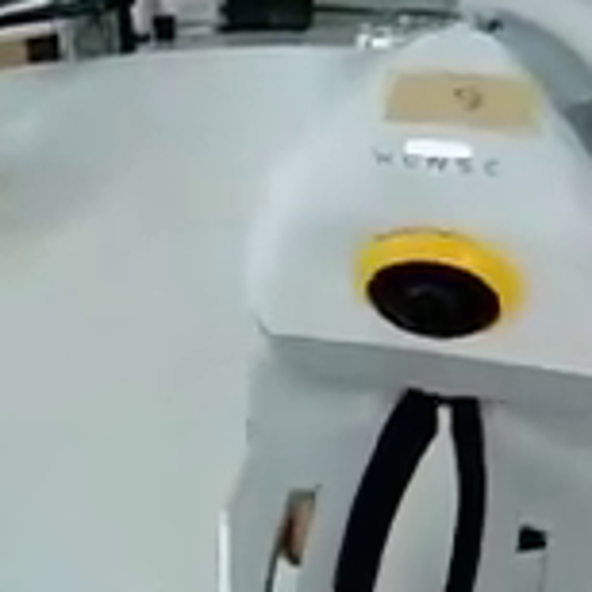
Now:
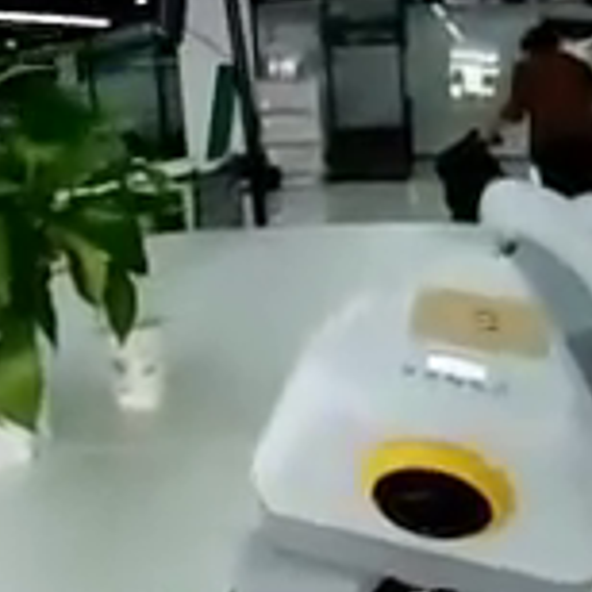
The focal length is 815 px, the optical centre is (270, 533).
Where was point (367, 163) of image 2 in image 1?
[265, 13]
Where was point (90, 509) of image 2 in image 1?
out of view
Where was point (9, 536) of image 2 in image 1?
out of view
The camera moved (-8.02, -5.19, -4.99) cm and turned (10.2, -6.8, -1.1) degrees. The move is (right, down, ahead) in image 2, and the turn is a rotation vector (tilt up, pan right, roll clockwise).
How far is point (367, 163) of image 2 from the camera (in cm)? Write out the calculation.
Same point in image 1: (265, 13)
Lens distortion: too large to triangulate
Depth ≈ 555.3 cm
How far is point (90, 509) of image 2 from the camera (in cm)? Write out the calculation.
Same point in image 1: out of view, so can't triangulate
Depth ≈ 62.0 cm
